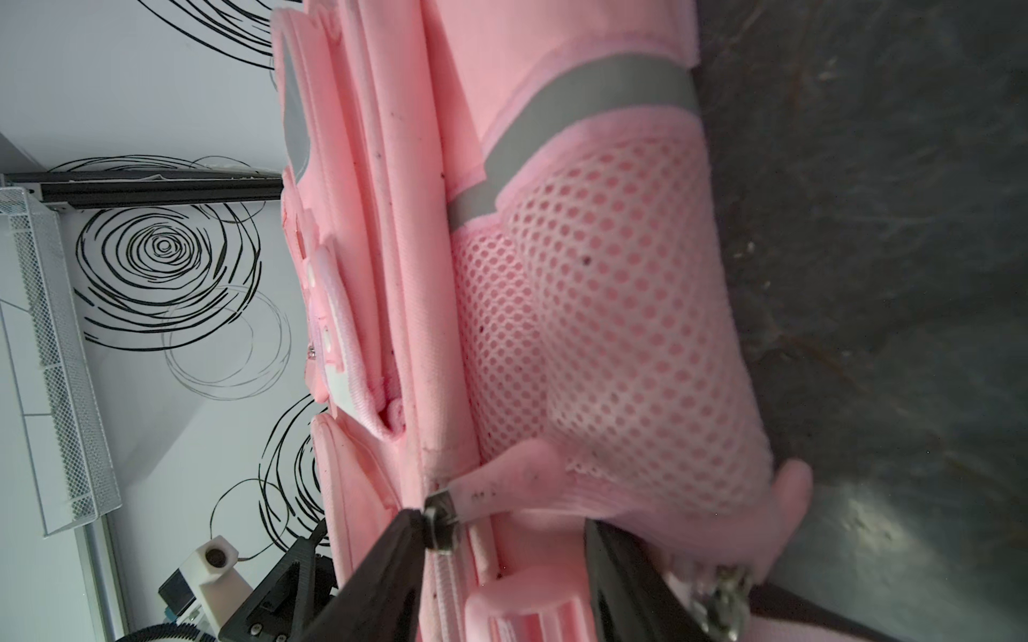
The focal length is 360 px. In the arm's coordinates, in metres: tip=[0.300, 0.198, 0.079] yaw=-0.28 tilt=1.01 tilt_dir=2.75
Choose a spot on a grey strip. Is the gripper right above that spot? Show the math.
Grey strip: at (580, 99)
Spot straight below the gripper: (497, 523)
Offset right in the image ≈ 0.009 m
Offset up in the image ≈ 0.092 m
Image right, in the arm's axes = (cos(yaw), sin(yaw)) = (cos(-0.28), sin(-0.28)) = (0.961, -0.276)
Image up, in the arm's axes = (-sin(yaw), cos(yaw)) = (0.276, 0.961)
Move = offset right × image right + offset up × image up = 0.009 × (0.961, -0.276) + 0.092 × (0.276, 0.961) = (0.034, 0.086) m
New position = tip + move = (0.300, 0.198) + (0.034, 0.086) = (0.334, 0.284) m
Length of the move = √(0.034² + 0.086²) = 0.092 m
Lined up (within 0.02 m)? 0.092 ≥ 0.02, so no
